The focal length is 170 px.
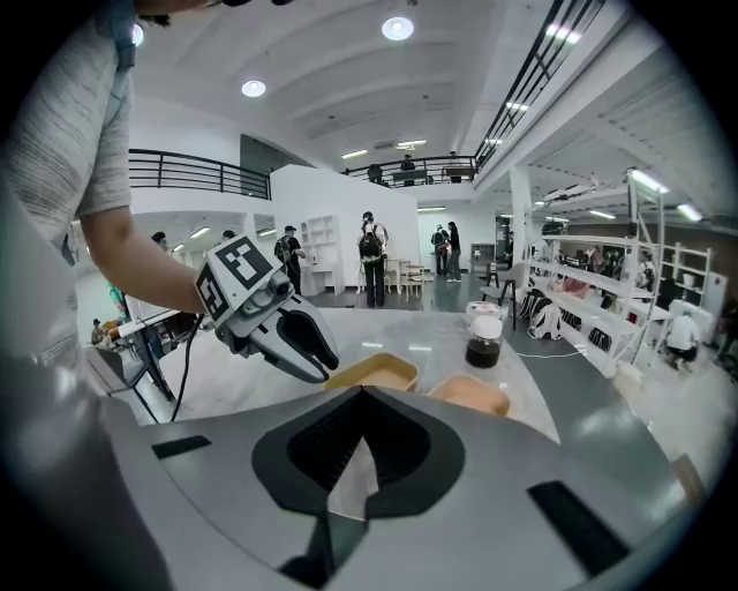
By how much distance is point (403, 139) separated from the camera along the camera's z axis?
5.130 m

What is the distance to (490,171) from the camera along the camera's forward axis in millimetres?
2668

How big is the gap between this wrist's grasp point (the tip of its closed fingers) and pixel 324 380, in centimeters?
10.9

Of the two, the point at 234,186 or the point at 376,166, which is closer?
the point at 234,186

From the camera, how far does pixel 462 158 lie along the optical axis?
3.819 m

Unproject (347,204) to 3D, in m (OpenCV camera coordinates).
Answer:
(-0.418, -2.126, 3.722)

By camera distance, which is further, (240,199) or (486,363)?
(240,199)

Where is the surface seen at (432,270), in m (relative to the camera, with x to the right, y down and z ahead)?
(2.213, -0.878, 5.496)

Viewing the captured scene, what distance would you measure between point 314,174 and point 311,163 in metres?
2.281

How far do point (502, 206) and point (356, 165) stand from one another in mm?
5719

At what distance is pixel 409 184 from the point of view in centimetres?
464.5

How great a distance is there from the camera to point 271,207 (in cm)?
410.7

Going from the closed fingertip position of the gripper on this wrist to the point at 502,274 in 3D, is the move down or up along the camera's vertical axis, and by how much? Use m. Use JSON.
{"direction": "up", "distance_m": 0.355}

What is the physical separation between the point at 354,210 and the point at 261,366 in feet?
12.991

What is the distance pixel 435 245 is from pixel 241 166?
5844mm

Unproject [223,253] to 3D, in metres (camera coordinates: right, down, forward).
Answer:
(-0.145, -0.045, 0.146)

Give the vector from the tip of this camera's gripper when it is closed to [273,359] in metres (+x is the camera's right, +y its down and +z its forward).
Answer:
(-0.102, 0.021, 0.080)

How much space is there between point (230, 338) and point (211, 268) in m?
0.082

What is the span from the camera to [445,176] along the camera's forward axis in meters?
4.192

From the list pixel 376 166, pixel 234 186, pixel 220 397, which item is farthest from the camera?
pixel 376 166

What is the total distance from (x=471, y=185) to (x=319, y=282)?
4.919m

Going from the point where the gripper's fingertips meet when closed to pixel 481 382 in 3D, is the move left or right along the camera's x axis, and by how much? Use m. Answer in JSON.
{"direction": "right", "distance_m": 0.205}

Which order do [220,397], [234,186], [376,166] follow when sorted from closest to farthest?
[220,397] < [234,186] < [376,166]

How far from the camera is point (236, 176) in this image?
3180 millimetres

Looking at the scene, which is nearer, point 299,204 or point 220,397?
point 220,397

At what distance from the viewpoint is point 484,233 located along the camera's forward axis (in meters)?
4.889

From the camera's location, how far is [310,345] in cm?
23.6
